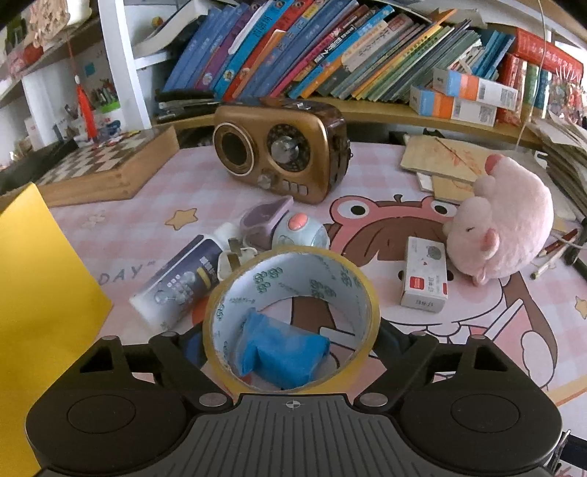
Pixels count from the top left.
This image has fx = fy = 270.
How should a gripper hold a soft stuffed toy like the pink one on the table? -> Gently, around its body
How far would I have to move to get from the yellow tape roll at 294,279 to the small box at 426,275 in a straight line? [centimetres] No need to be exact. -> 9 centimeters
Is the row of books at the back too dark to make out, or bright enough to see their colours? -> It is bright enough to see the colours of the books.
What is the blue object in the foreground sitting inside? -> A roll of tape
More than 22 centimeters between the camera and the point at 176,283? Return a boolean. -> false
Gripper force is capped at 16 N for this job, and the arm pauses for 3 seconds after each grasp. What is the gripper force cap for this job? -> The gripper force is capped at 16 N.
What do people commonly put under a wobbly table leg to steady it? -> A folded piece of paper or card
